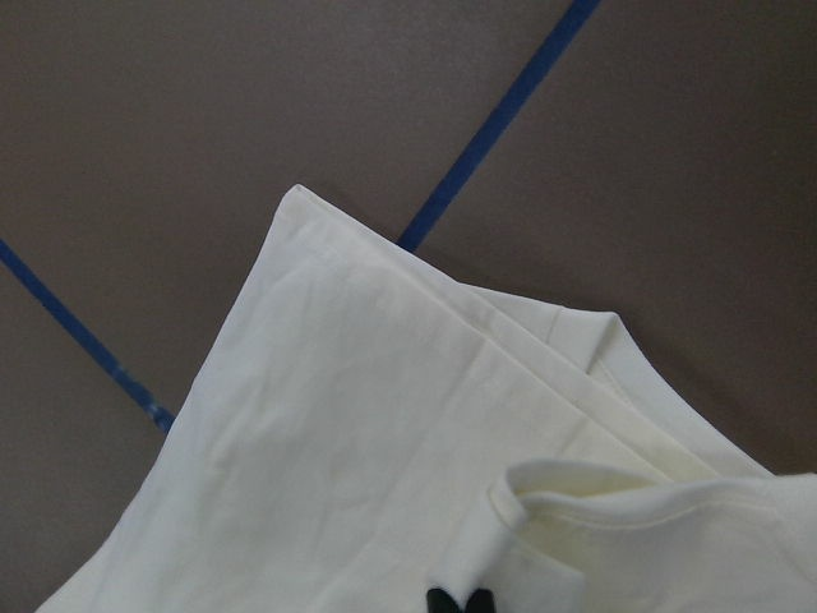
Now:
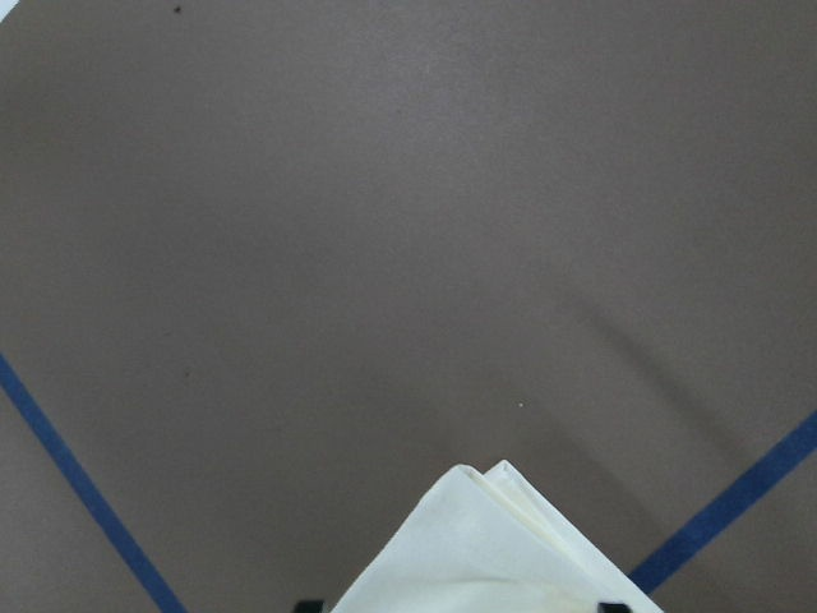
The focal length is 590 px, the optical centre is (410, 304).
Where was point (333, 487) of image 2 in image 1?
[193, 229]
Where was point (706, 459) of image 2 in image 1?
[446, 137]
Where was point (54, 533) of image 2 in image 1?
[10, 316]
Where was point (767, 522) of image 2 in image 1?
[493, 174]
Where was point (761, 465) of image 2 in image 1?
[484, 132]
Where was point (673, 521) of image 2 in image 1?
[427, 190]
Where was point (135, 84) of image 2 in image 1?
out of view
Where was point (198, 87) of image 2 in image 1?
out of view
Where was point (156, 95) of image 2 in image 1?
out of view
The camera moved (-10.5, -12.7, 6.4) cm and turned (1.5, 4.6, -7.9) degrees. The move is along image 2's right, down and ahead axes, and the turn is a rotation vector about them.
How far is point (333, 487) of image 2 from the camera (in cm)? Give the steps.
Match in image 1: (193, 229)
Lens distortion: small
Corrected for the turn = (193, 229) rotated by (-1.5, -4.6, 7.9) degrees = (150, 209)
Parallax in y = 209 − 487 = -278 px
Pixels from centre = 209 − 304 = -95 px
Depth = (focal length × move down − pixels from centre × move ahead) / parallax = (590 × (-12.7) − (-95) × 6.4) / (-278) = (-7493 − (-608)) / (-278) = -6885 / (-278) = 24.8 cm
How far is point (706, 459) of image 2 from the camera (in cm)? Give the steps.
Match in image 1: (446, 137)
Lens distortion: small
Corrected for the turn = (446, 137) rotated by (-1.5, -4.6, 7.9) degrees = (420, 157)
Parallax in y = 157 − 459 = -302 px
Pixels from centre = 157 − 304 = -147 px
Depth = (focal length × move down − pixels from centre × move ahead) / parallax = (590 × (-12.7) − (-147) × 6.4) / (-302) = (-7493 − (-940.8)) / (-302) = -6552.2 / (-302) = 21.7 cm
